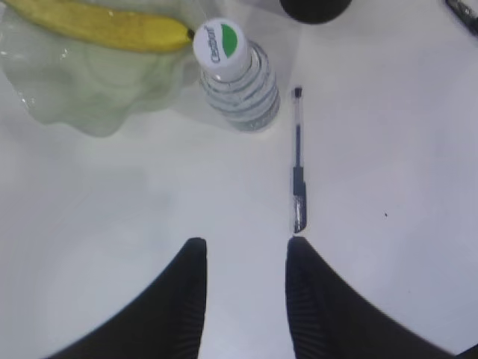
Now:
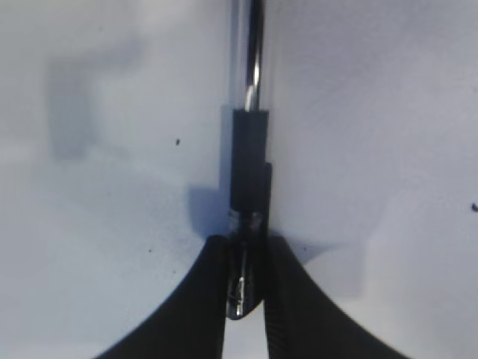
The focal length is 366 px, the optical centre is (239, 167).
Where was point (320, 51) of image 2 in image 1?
[335, 168]
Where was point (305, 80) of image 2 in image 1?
[330, 174]
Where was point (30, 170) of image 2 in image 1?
[247, 191]
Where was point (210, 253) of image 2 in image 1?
on the gripper
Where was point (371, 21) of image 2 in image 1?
[348, 162]
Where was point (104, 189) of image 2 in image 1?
[267, 200]
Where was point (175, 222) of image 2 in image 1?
[287, 213]
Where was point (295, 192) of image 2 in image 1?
[325, 207]
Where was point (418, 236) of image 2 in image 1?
[363, 225]
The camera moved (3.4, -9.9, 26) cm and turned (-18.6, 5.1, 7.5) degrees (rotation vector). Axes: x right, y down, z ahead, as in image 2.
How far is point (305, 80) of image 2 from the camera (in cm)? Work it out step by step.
In image 1: (330, 174)
Lens distortion: small
Without the rotation = (330, 174) rotated by (18.6, -5.1, -7.5) degrees = (292, 42)
Shift in y = 42 − 80 = -38 px
Pixels from centre = 42 − 167 = -125 px
Depth = (focal length × move down − pixels from centre × move ahead) / shift = (366 × (-9.9) − (-125) × 26) / (-38) = (-3623.4 − (-3250)) / (-38) = -373.4 / (-38) = 9.8 cm
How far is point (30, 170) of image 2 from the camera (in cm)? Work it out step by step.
In image 1: (247, 191)
Lens distortion: small
Without the rotation = (247, 191) rotated by (18.6, -5.1, -7.5) degrees = (209, 71)
Shift in x = 209 − 30 = 179 px
Pixels from centre = 209 − 239 = -30 px
Depth = (focal length × move right − pixels from centre × move ahead) / shift = (366 × 3.4 − (-30) × 26) / 179 = (1244.4 − (-780)) / 179 = 2024.4 / 179 = 11.3 cm
